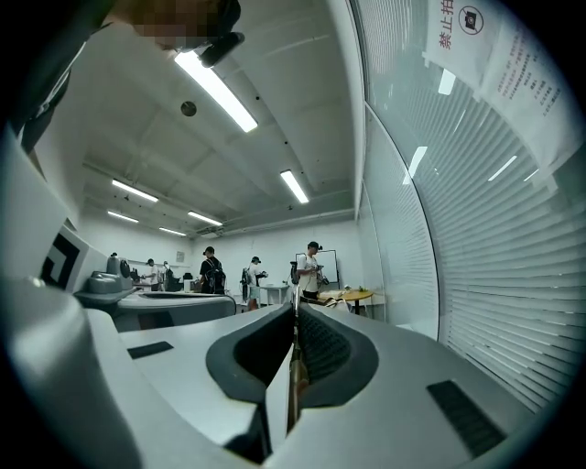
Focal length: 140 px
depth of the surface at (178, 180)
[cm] 308.1 centimeters
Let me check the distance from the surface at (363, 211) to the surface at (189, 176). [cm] 429.3 centimeters
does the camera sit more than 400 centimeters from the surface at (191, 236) yes
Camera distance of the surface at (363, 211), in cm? 219.0 centimeters
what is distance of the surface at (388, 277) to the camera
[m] 1.189 meters
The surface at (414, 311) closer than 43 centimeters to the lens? no
